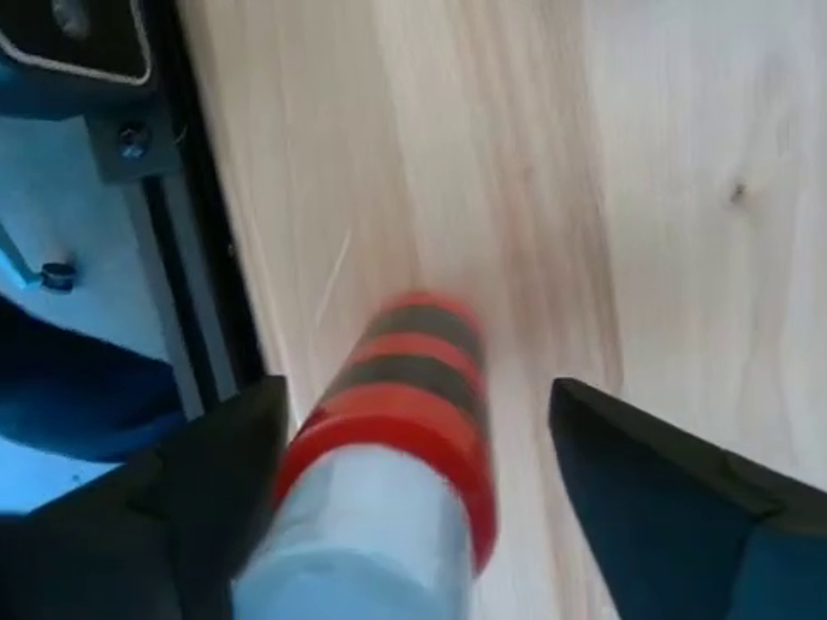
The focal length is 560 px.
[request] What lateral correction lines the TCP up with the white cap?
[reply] Estimate: 1.1 cm to the left.
